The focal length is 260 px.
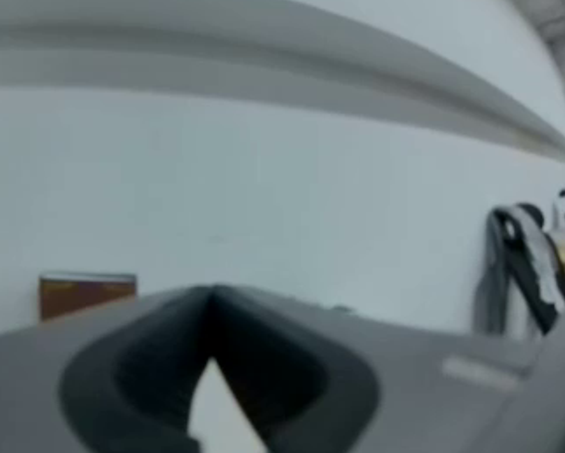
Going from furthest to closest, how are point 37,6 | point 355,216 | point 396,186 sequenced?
point 396,186 → point 355,216 → point 37,6

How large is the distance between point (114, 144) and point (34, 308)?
32.9 centimetres

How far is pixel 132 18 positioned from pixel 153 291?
0.525 m

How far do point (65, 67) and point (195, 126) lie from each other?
0.957 ft

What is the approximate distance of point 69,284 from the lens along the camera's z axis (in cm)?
31.8

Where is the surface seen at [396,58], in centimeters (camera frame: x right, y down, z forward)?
(33.4, -42.6, 62.6)

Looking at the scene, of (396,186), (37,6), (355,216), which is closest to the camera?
(37,6)

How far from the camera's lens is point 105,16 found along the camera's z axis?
31.5 centimetres

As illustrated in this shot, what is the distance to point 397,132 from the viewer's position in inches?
28.76

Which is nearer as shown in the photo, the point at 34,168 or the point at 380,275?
the point at 34,168

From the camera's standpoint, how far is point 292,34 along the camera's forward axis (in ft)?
1.594

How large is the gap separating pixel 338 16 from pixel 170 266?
59.0 cm

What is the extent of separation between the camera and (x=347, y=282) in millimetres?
628

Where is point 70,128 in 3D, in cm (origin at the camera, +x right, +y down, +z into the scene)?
(-36.8, -15.8, 34.1)

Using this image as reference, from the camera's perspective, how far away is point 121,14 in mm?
325

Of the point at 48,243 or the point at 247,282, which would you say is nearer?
the point at 48,243

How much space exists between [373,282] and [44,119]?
790mm

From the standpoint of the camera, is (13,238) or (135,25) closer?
(13,238)

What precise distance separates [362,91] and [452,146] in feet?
1.447

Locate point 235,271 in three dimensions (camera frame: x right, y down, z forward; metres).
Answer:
(-0.085, 0.087, 0.501)

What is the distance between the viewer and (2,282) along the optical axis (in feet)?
0.981

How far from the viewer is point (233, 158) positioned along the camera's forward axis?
49.4cm

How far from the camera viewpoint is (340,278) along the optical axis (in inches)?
24.34
